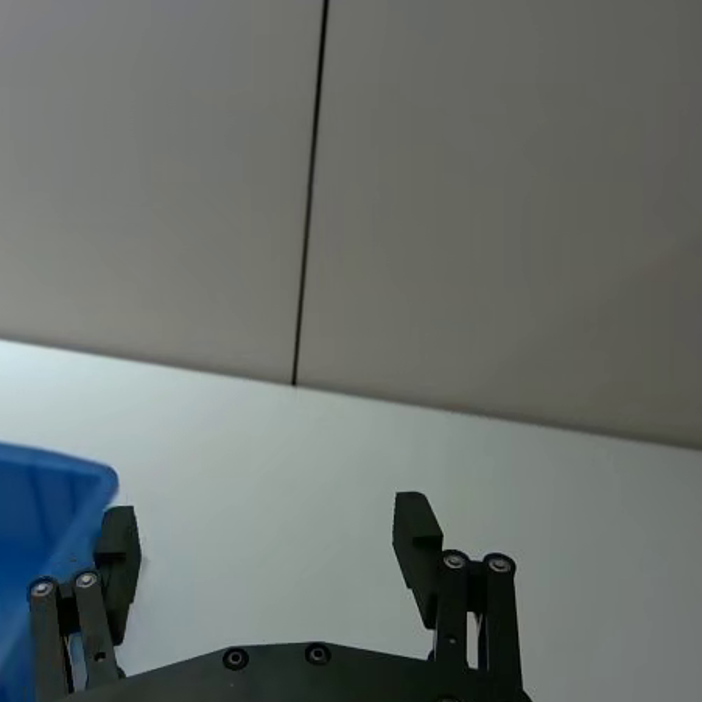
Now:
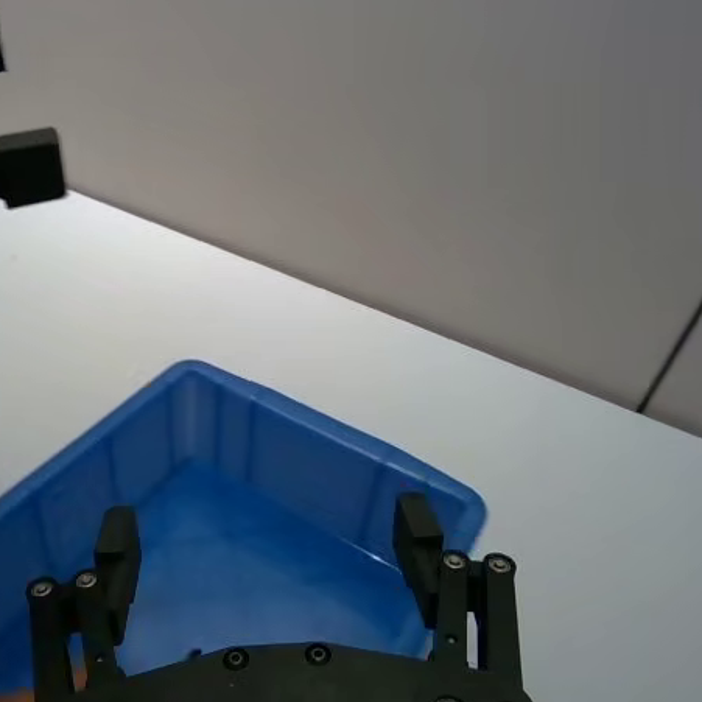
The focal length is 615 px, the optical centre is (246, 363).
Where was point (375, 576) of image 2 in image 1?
hidden
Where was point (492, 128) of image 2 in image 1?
[114, 182]
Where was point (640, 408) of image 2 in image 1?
[292, 380]
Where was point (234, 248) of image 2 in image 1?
out of view
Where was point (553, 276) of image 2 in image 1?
[196, 291]
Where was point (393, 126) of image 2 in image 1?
[38, 192]
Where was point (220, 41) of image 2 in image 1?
out of view
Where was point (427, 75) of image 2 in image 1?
[51, 146]
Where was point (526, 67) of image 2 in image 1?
[122, 131]
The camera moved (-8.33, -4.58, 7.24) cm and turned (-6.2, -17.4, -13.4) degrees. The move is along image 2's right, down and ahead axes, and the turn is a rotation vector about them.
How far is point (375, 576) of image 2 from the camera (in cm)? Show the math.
Same point in image 1: hidden, so can't triangulate
Estimated depth ≈ 32.2 cm
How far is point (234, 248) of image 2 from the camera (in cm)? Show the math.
Same point in image 1: out of view, so can't triangulate
Estimated depth ≈ 60.4 cm
